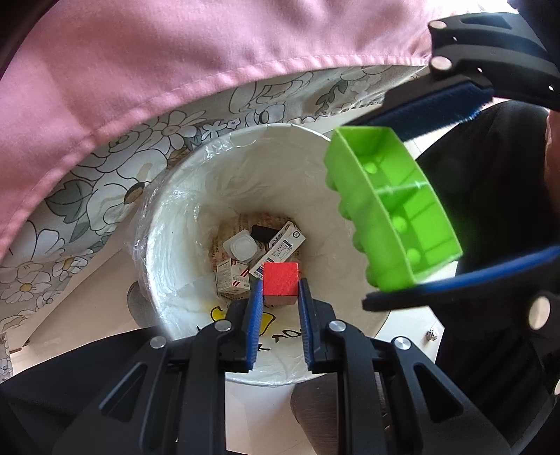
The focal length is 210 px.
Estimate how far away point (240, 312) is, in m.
0.09
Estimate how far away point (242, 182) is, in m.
0.29
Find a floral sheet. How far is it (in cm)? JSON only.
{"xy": [105, 168], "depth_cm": 10.3}
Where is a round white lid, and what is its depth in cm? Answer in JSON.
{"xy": [242, 247], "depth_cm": 39.7}
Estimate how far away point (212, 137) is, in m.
0.18
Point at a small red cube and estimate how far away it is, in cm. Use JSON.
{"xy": [281, 280], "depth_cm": 11.9}
